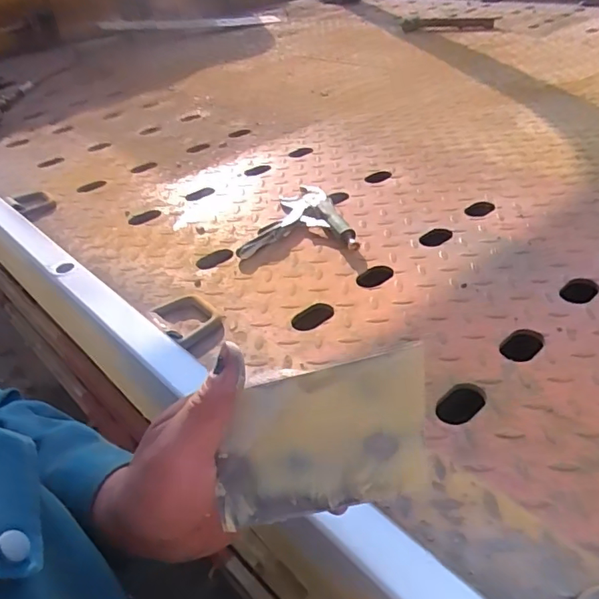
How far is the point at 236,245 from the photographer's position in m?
0.773

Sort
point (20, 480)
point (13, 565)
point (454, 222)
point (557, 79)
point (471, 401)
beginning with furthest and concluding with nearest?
point (557, 79), point (454, 222), point (471, 401), point (20, 480), point (13, 565)

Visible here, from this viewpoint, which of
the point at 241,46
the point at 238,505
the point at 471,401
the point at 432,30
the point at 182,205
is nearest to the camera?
the point at 238,505

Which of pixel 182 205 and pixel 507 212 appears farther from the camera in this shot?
pixel 182 205

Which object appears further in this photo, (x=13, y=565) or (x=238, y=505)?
(x=238, y=505)

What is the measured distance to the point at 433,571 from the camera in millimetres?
323

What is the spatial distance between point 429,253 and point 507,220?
0.145 metres

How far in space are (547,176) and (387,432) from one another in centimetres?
73.6

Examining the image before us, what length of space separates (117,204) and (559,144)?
0.798m

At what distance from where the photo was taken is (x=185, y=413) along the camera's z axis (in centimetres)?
28.6

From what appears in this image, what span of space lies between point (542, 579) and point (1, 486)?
341 mm

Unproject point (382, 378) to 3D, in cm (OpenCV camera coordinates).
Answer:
(4.5, 4.2, 28.5)

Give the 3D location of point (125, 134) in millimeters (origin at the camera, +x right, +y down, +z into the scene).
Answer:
(-411, -390, 1252)

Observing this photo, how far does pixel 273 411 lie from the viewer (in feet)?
0.986

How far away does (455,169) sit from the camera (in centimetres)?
92.9

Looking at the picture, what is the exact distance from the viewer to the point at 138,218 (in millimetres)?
884

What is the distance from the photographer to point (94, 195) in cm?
98.6

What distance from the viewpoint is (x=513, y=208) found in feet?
2.599

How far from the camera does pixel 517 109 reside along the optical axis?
1138 mm

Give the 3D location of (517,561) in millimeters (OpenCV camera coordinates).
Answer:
(153, 184, 373)

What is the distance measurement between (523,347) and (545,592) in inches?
9.94

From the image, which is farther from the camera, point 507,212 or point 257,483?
point 507,212

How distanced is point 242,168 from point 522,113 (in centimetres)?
60.5
